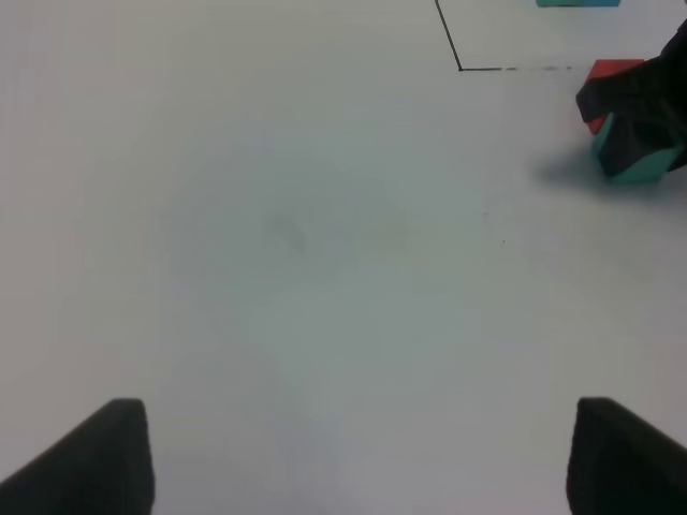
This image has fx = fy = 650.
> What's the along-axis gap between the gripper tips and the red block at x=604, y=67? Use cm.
~40.0 cm.
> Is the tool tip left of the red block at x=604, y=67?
Yes.
